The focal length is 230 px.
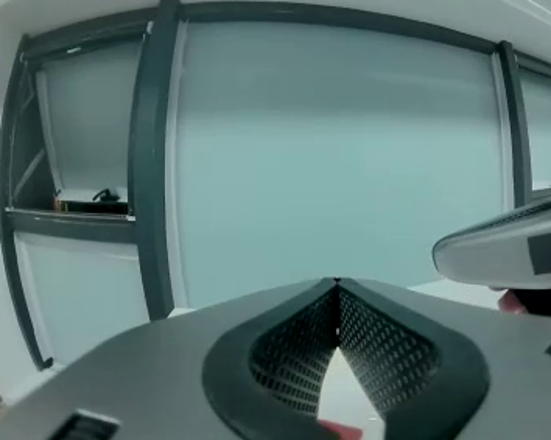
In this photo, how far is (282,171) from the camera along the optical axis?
871 millimetres

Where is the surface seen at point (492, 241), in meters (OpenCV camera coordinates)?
(0.086, 0.014, 0.071)

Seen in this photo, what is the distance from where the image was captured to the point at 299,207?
887mm

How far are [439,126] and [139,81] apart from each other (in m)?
1.24

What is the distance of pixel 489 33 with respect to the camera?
0.59m

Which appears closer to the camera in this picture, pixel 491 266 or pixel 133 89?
pixel 491 266

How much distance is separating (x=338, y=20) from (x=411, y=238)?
0.99 meters

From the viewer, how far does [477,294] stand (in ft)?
1.42

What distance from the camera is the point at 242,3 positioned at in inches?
28.24

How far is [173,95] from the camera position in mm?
838

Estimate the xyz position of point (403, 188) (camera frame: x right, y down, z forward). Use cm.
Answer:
(51.5, -11.3, 85.1)

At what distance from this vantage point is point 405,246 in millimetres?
888

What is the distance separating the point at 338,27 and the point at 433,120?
59.4 centimetres

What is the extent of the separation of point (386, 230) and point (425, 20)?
3.206 feet

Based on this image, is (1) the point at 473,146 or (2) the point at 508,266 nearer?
(2) the point at 508,266

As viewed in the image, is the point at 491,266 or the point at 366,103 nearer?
the point at 491,266

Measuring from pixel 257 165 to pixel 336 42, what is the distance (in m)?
0.61

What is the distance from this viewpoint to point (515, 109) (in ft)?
2.21

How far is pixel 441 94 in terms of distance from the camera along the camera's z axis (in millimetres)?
769

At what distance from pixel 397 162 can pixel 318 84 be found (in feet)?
1.49

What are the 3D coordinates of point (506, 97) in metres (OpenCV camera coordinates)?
(1.147, -0.584, 0.704)
